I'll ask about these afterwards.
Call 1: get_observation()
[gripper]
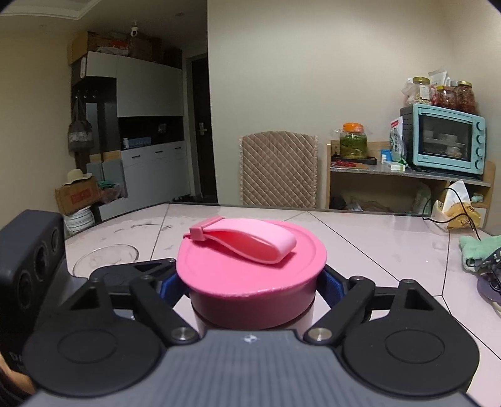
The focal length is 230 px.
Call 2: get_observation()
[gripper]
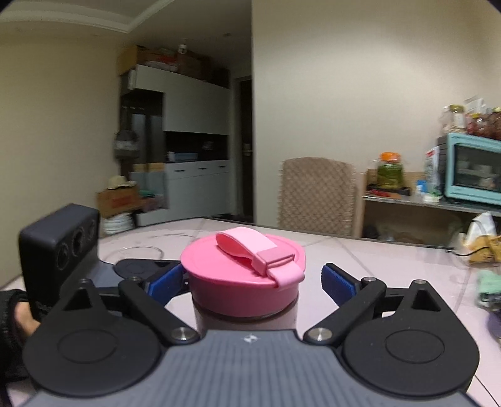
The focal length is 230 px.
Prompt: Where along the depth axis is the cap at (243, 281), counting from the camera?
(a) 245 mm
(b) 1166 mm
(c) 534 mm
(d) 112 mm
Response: d

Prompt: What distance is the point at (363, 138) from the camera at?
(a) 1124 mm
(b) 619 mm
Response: a

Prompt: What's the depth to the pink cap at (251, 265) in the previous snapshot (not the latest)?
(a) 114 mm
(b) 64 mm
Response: a

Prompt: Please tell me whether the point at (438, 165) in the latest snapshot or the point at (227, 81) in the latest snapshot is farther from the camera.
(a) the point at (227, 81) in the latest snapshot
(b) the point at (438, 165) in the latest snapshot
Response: a

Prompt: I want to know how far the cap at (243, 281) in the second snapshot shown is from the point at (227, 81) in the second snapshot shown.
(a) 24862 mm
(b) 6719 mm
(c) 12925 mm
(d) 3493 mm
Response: d

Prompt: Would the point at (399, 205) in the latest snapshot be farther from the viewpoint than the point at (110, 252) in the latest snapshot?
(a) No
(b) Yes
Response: b

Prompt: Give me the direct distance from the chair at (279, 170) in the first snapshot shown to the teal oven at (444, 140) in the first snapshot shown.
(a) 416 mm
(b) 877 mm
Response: b

